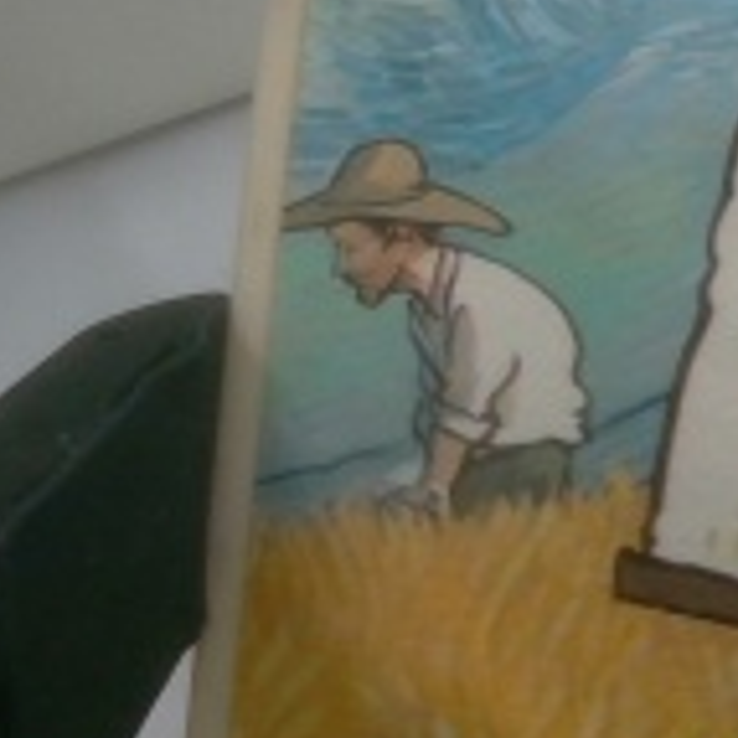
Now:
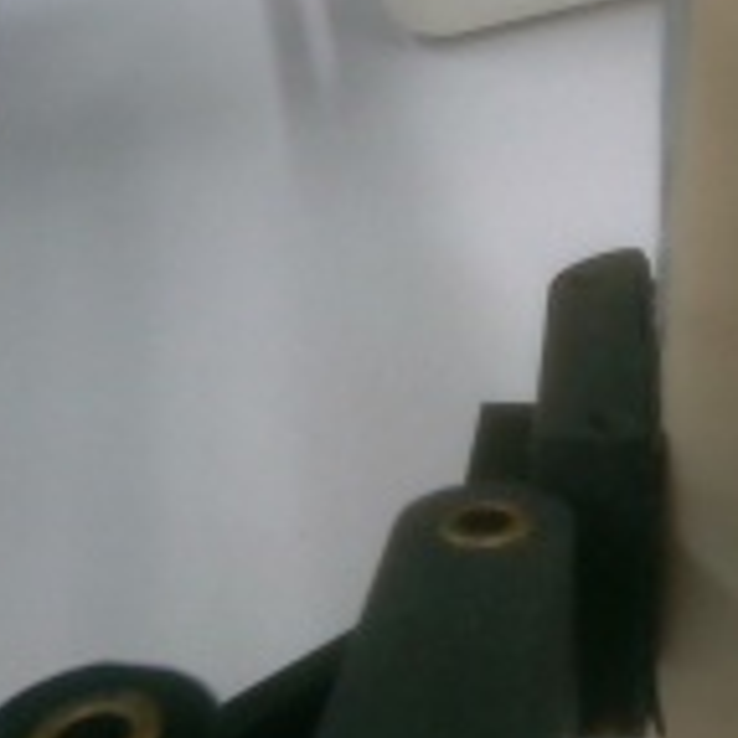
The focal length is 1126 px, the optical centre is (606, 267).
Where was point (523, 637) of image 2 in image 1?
on the gripper
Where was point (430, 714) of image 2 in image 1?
on the gripper
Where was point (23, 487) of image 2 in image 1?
out of view
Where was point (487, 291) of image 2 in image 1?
out of view
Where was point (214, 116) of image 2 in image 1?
out of view
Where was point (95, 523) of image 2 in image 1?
out of view
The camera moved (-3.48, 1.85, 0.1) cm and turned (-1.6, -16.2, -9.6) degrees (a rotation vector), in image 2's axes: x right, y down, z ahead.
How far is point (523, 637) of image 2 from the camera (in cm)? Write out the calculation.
Same point in image 1: it moves with the camera, so can't triangulate
Depth by eye ≈ 6.1 cm
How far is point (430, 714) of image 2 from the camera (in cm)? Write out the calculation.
Same point in image 1: it moves with the camera, so can't triangulate
Depth by eye ≈ 5.5 cm
